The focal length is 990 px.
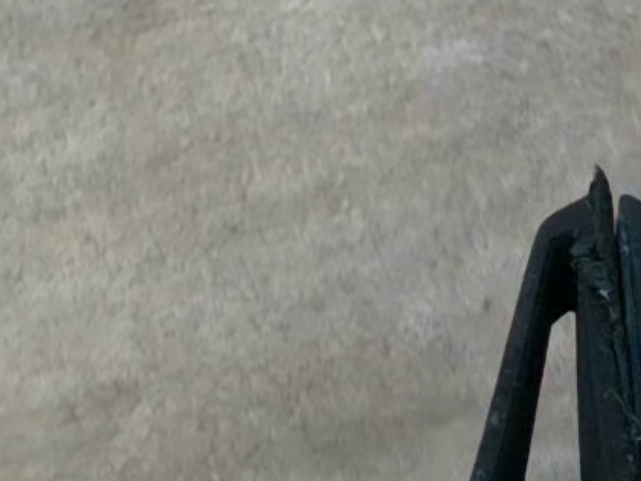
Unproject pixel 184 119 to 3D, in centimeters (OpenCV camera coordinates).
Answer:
(-4.9, -4.6, 39.7)

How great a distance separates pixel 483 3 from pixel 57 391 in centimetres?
24.6

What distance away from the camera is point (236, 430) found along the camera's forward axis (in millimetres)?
442

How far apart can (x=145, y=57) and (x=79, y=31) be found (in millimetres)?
25

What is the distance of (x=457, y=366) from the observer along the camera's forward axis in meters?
0.410

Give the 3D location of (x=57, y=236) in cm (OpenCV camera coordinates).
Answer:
(-10.3, -0.1, 42.6)

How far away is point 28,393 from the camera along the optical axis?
45.7 centimetres

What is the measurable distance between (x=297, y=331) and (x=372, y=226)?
0.057m

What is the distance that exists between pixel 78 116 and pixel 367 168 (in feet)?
0.366

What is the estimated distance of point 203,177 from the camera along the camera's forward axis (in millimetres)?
404

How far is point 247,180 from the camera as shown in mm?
401

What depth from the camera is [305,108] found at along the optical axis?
0.386m

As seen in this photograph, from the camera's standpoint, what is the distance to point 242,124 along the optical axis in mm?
393

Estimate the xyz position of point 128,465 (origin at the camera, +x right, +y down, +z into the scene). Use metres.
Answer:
(-0.082, 0.100, 0.459)

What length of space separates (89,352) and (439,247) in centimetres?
15.7

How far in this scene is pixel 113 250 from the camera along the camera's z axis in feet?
1.389

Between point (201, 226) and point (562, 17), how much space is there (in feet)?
0.537

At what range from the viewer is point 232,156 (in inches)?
15.68
